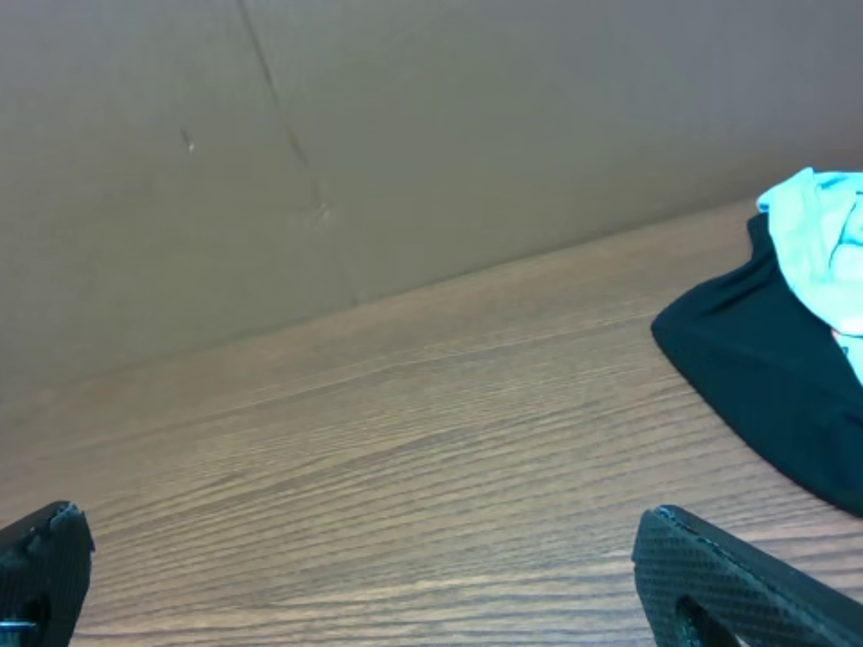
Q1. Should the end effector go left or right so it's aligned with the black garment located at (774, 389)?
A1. Right

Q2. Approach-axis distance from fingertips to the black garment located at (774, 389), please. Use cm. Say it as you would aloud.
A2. Twenty-one centimetres

